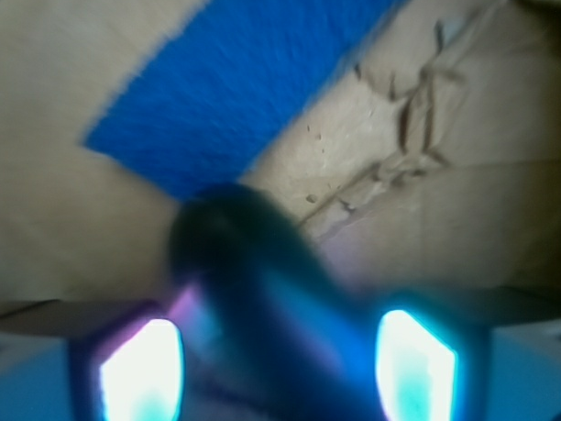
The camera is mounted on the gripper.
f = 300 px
What's the range from the camera to pixel (295, 221)? Tell me briefly.
The depth is 78 mm.
Checking: how far is pixel (541, 181) from pixel (376, 48)? Tell me briefly.
Roughly 57 mm.
What's the camera's distance to pixel (503, 265)? Tell me briefly.
Estimated at 82 mm.
Can you tell how far pixel (385, 211) is from the camera? Tell me briefly.
Roughly 79 mm from the viewpoint.
